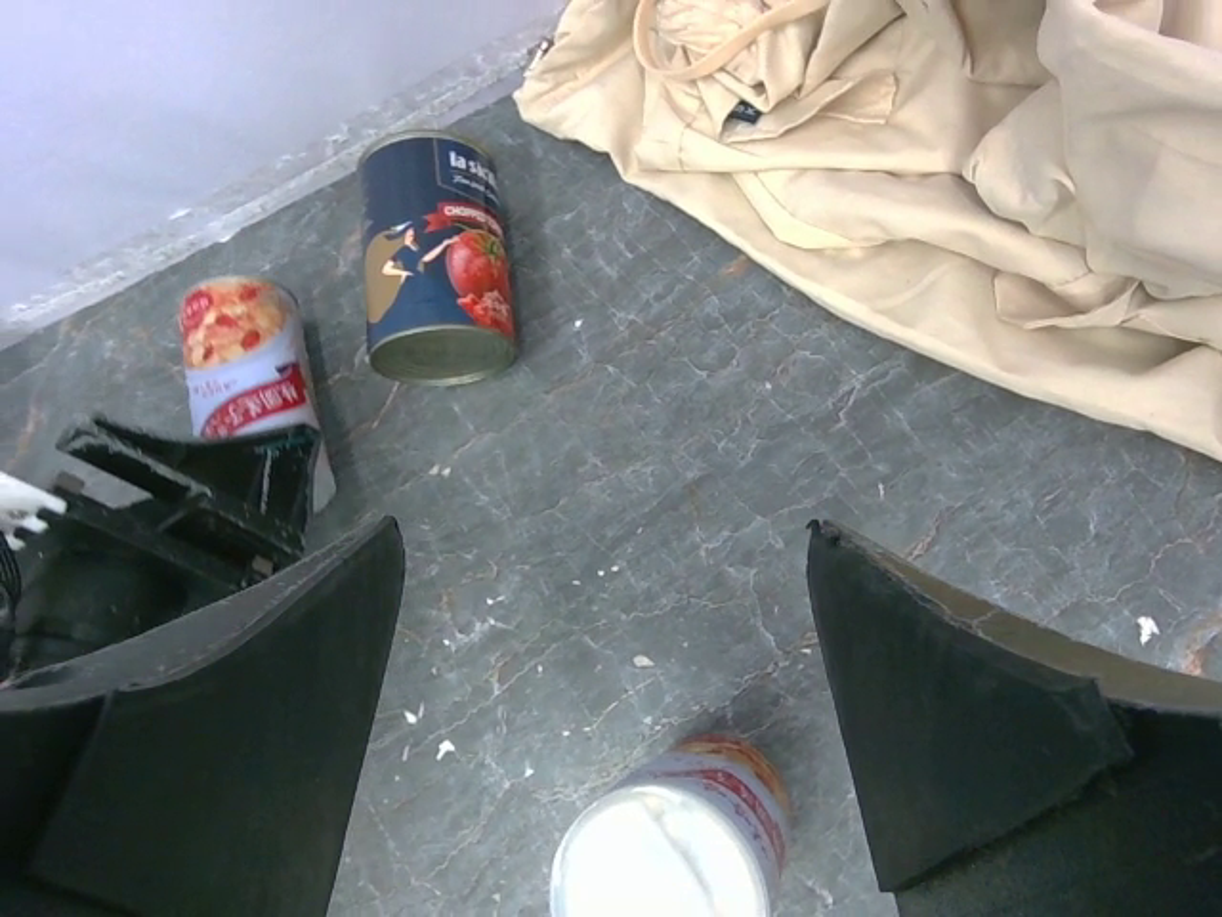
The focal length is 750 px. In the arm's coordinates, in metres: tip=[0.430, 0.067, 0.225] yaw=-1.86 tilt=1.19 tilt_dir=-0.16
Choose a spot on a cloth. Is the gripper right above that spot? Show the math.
Cloth: pixel (982, 176)
Spot straight below the gripper: (746, 615)
Gap right in the image ≈ 0.112 m
Gap up in the image ≈ 0.167 m
Image right, in the arm's axes = (cos(yaw), sin(yaw)) = (cos(-1.86), sin(-1.86)) = (-0.285, -0.958)
Image up, in the arm's axes = (-sin(yaw), cos(yaw)) = (0.958, -0.285)
Move = gap right × image right + gap up × image up = 0.112 × (-0.285, -0.958) + 0.167 × (0.958, -0.285) = (0.128, -0.155) m
Goal = tip + move = (0.430, 0.067) + (0.128, -0.155) = (0.558, -0.088) m
Distance to move = √(0.128² + (-0.155)²) = 0.201 m
Lined up (within 0.02 m)? 0.201 ≥ 0.02, so no
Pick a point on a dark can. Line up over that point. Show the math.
Dark can: pixel (440, 297)
Spot straight below the gripper: (746, 615)
Gap right in the image ≈ -0.124 m
Gap up in the image ≈ 0.143 m
Image right, in the arm's axes = (cos(yaw), sin(yaw)) = (cos(-1.86), sin(-1.86)) = (-0.285, -0.958)
Image up, in the arm's axes = (-sin(yaw), cos(yaw)) = (0.958, -0.285)
Move = gap right × image right + gap up × image up = -0.124 × (-0.285, -0.958) + 0.143 × (0.958, -0.285) = (0.172, 0.078) m
Goal = tip + move = (0.430, 0.067) + (0.172, 0.078) = (0.602, 0.145) m
Distance to move = √(0.172² + 0.078²) = 0.189 m
Lined up to begin with (within 0.02 m)? 0.189 ≥ 0.02, so no
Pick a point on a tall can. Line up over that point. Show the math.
Tall can: pixel (239, 323)
Spot straight below the gripper: (746, 615)
Gap right in the image ≈ -0.246 m
Gap up in the image ≈ 0.150 m
Image right, in the arm's axes = (cos(yaw), sin(yaw)) = (cos(-1.86), sin(-1.86)) = (-0.285, -0.958)
Image up, in the arm's axes = (-sin(yaw), cos(yaw)) = (0.958, -0.285)
Move = gap right × image right + gap up × image up = -0.246 × (-0.285, -0.958) + 0.150 × (0.958, -0.285) = (0.214, 0.193) m
Goal = tip + move = (0.430, 0.067) + (0.214, 0.193) = (0.644, 0.260) m
Distance to move = √(0.214² + 0.193²) = 0.288 m
Lined up to begin with (within 0.02 m)? 0.288 ≥ 0.02, so no
